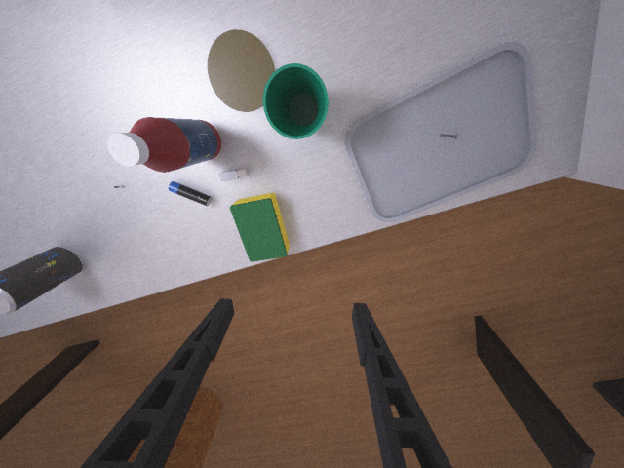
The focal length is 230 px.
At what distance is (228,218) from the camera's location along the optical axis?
1.349ft

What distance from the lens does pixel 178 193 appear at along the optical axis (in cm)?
37.6

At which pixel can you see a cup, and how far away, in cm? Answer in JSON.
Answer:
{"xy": [295, 100], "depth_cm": 32.2}

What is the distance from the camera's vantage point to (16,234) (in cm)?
44.9

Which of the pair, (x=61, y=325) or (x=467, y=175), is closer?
(x=467, y=175)

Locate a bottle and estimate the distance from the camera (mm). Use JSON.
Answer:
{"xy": [166, 143], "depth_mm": 242}

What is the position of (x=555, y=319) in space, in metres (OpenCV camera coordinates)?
(1.372, 0.481, 1.270)

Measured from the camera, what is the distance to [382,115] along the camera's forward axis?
0.325 metres

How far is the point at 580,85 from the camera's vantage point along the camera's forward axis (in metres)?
0.301

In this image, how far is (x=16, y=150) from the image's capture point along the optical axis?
37.6 centimetres

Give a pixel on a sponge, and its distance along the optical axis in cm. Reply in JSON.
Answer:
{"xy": [260, 227], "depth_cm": 37.3}

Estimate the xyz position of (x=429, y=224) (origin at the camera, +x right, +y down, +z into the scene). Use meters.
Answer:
(0.555, -0.044, 1.064)

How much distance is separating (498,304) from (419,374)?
2.311 ft

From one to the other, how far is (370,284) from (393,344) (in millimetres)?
504

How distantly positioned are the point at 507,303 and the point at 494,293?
110 mm

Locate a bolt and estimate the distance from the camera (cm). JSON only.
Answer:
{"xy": [450, 136], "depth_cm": 32.7}

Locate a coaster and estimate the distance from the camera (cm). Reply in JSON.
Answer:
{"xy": [239, 69], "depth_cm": 30.9}

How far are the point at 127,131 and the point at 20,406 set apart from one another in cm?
183.7

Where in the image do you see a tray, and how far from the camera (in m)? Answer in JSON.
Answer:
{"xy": [447, 103], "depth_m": 0.315}

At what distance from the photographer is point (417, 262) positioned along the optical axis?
115.6 cm

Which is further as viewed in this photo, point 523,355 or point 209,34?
point 523,355

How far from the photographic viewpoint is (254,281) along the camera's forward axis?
1.259 meters

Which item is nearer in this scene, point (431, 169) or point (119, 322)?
point (431, 169)
